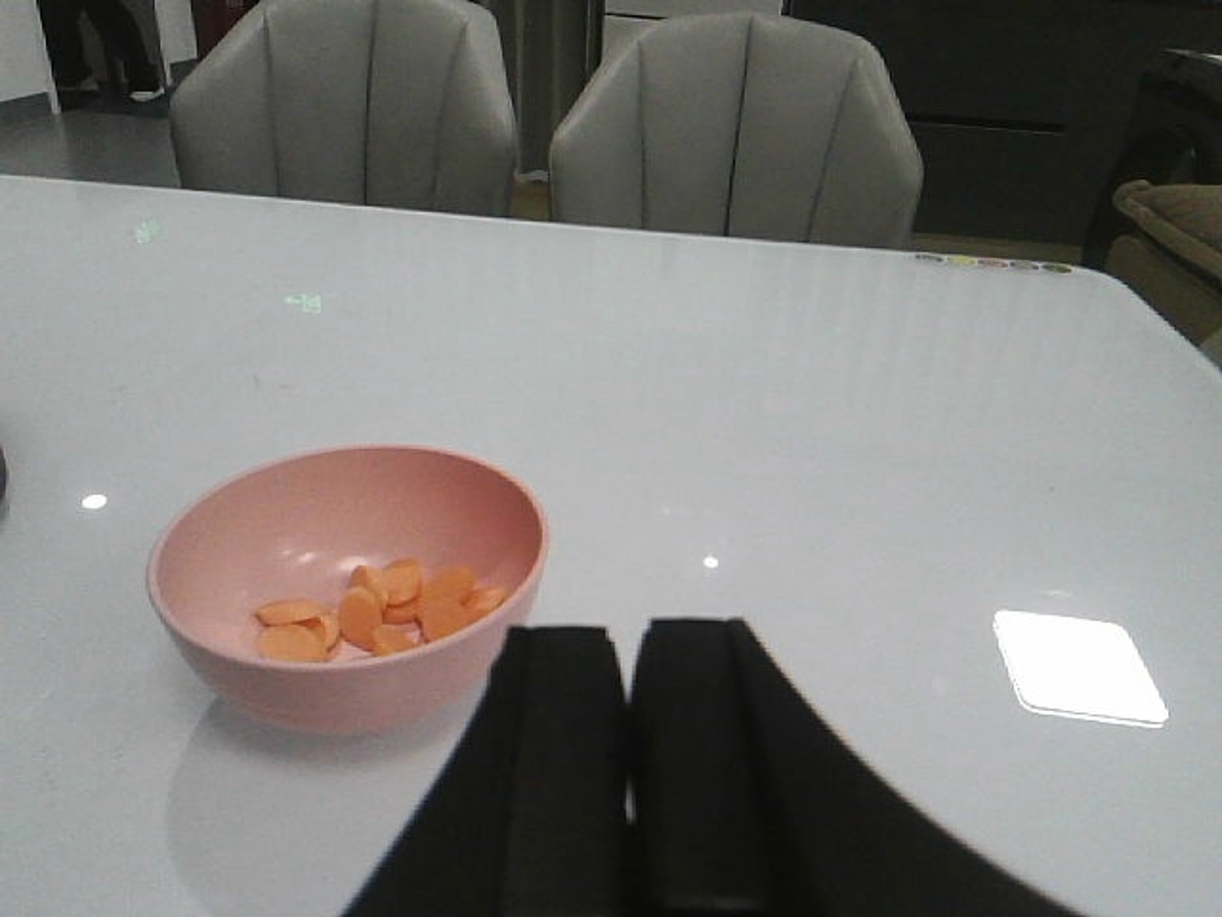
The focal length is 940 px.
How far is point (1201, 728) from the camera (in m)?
0.355
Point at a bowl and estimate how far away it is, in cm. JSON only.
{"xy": [281, 530], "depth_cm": 37.5}
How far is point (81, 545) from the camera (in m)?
0.415
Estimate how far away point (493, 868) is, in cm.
7.1
